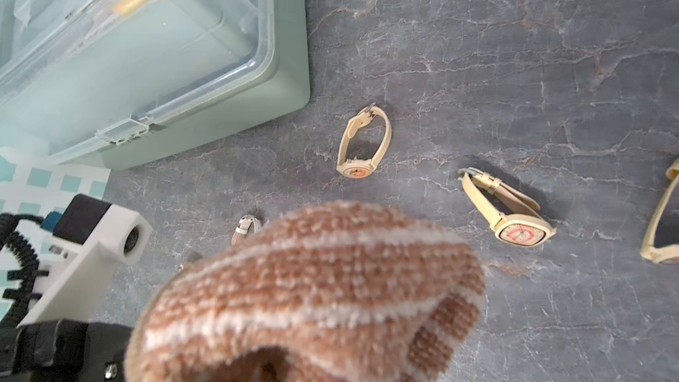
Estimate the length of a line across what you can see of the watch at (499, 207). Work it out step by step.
True size ≈ 3.6 cm
Edge pixels: (485, 217), (521, 192)
Apparent size = √((521 − 485)² + (217 − 192)²) = 44 px
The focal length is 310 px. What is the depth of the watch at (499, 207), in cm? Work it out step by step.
Depth = focal length × true size ÷ apparent size = 310 × 3.6 ÷ 44 = 25.4 cm
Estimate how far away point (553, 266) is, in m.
0.253
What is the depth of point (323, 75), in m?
0.386
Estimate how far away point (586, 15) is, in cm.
26.7
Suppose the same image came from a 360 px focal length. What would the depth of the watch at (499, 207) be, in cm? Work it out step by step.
Depth = focal length × true size ÷ apparent size = 360 × 3.6 ÷ 44 = 29.5 cm
